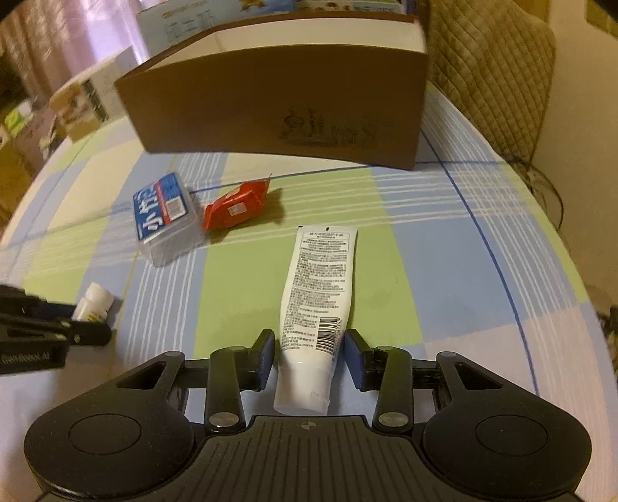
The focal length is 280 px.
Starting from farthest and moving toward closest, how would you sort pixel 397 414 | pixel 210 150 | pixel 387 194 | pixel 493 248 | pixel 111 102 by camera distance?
pixel 111 102 > pixel 210 150 > pixel 387 194 > pixel 493 248 > pixel 397 414

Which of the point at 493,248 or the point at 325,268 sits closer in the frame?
the point at 325,268

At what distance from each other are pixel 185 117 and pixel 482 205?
0.32 metres

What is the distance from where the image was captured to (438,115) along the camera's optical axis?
1.016 feet

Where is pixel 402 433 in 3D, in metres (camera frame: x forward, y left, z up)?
(0.055, -0.021, -0.037)

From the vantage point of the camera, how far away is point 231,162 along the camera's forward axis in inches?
11.40

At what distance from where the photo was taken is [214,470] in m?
0.04

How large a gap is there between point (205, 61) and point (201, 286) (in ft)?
0.66

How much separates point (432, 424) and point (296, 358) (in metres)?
0.09

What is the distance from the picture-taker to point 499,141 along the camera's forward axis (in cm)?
61.8

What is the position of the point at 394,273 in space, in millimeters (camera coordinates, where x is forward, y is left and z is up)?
(195, -60, -3)

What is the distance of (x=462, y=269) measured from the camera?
0.620 feet

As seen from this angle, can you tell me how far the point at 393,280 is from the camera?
19.2cm

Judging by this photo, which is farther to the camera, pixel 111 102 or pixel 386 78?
pixel 111 102

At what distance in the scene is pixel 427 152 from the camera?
0.27 m

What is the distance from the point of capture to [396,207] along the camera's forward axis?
229 millimetres

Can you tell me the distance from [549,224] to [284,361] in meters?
0.26

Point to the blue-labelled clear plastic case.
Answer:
[166, 220]
